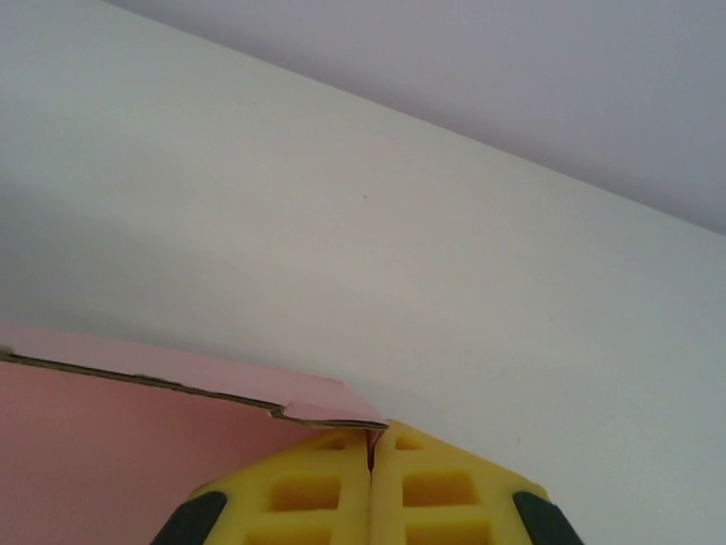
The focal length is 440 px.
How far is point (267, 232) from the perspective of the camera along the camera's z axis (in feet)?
0.950

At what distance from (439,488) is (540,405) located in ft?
0.658

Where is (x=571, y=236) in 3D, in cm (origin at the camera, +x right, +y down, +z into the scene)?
(17.9, -3.0, 38.2)

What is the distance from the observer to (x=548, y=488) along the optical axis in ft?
0.701

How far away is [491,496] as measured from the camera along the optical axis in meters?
0.063

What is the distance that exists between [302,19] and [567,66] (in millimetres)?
273

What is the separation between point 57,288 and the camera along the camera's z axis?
8.70 inches

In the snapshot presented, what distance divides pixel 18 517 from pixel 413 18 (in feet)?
1.538

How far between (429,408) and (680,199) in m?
0.436

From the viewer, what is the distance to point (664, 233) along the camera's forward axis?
1.416 ft

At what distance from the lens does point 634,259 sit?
1.260ft

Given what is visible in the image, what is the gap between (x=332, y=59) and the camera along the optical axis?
479mm

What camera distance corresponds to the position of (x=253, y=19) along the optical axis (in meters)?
0.471

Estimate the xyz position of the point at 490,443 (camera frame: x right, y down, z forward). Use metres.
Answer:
(0.064, 0.087, 0.224)

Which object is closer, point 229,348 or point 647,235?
point 229,348

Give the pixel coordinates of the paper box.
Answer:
(137, 436)

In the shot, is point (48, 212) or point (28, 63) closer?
point (48, 212)

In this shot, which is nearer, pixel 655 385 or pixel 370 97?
pixel 655 385
